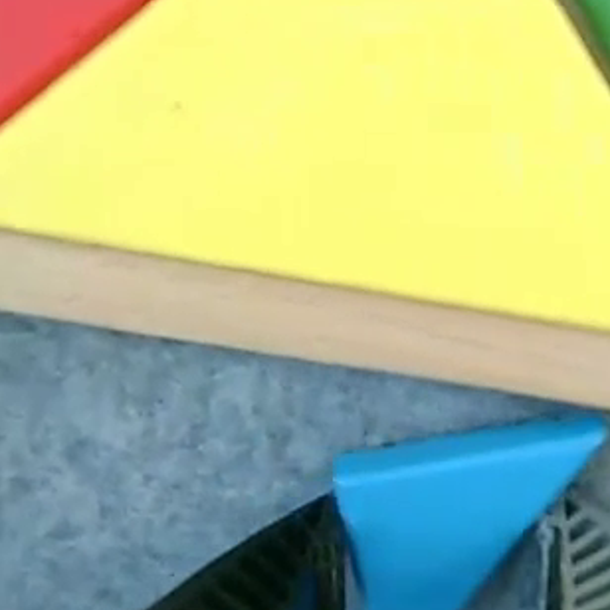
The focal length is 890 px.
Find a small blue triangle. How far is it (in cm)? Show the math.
Location: (446, 496)
Edges: (366, 450), (500, 563)
Apparent size = sqrt((500 - 366)**2 + (563 - 450)**2) = 175 px
Actual size ~ 2.2 cm
Distance = focal length * actual size / apparent size = 890 * 2.2 / 175 = 11.2 cm
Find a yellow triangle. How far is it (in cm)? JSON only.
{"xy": [359, 139], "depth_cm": 8.6}
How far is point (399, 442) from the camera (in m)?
0.111
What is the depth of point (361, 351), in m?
0.097
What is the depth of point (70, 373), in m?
0.109
